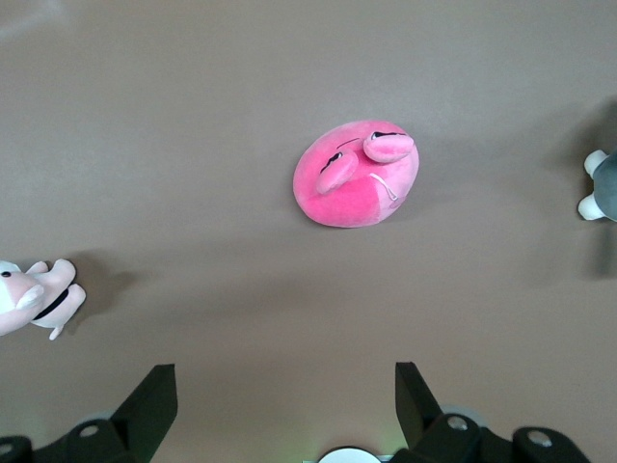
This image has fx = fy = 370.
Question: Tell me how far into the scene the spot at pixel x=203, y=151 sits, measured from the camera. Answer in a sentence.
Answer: Its depth is about 635 mm.

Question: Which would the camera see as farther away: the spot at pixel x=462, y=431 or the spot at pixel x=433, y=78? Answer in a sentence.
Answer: My answer is the spot at pixel x=433, y=78.

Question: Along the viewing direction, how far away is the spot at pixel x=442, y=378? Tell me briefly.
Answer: Approximately 682 mm.

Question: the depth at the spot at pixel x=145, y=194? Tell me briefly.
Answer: Around 652 mm.

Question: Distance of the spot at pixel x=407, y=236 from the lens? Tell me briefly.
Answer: Looks like 640 mm.

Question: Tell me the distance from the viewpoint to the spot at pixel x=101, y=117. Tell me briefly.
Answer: About 633 mm.

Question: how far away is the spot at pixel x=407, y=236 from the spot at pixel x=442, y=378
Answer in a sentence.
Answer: They're about 276 mm apart.

